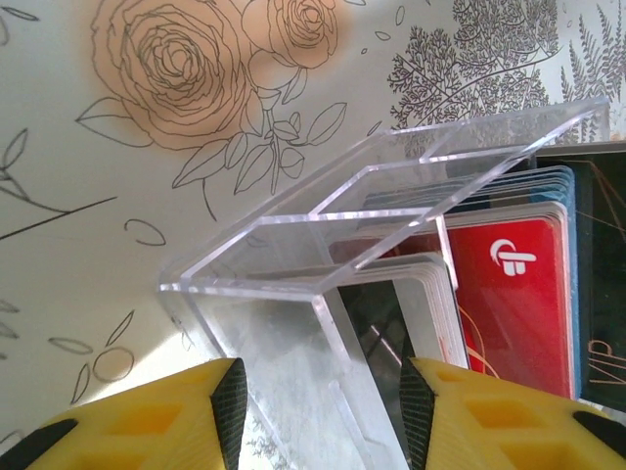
(1) Point to a red card. If something is missing from the image, reply "none".
Solution: [514, 295]
(2) what depth is point [564, 269] at
[centimeters] Number only.
Solution: 9.0
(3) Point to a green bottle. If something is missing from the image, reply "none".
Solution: none
(4) Depth reading at point [159, 370] in centimeters? Number only.
Solution: 10.2
